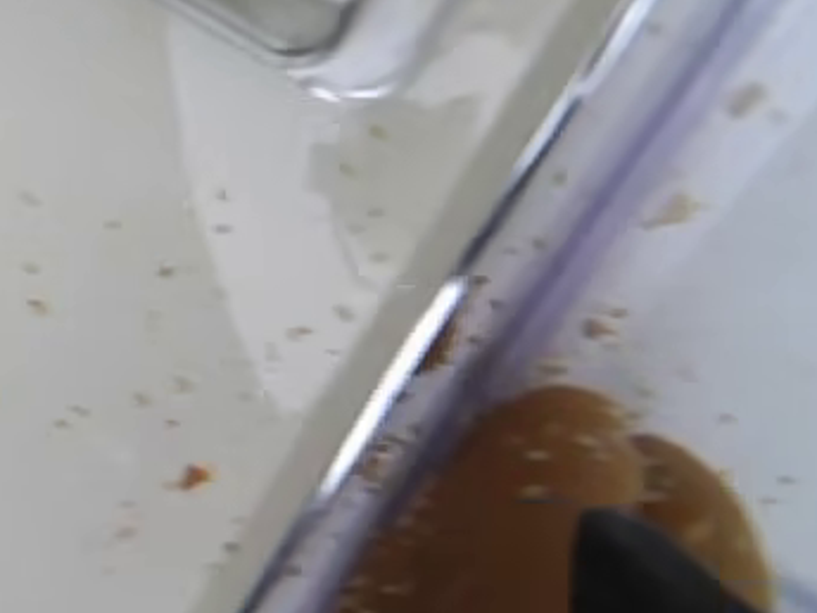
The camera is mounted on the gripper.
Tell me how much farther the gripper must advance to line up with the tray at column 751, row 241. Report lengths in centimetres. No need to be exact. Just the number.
11
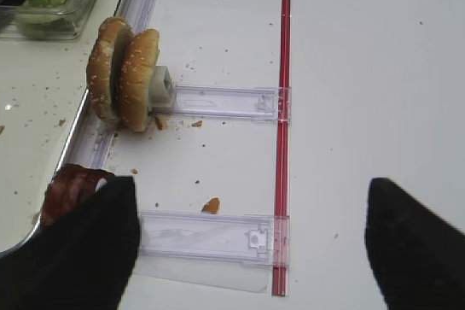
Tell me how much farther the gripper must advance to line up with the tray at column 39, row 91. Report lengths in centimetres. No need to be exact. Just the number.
29
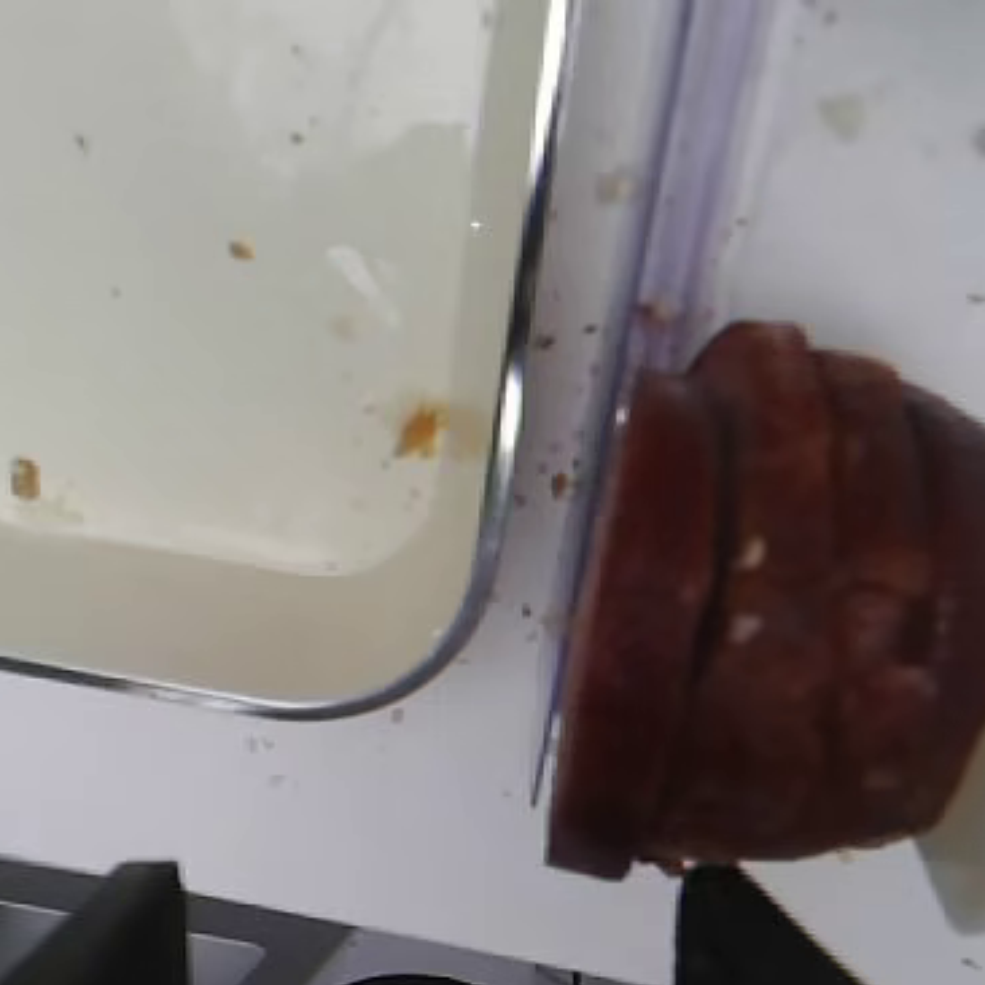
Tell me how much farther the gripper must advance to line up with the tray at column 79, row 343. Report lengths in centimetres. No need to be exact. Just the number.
9
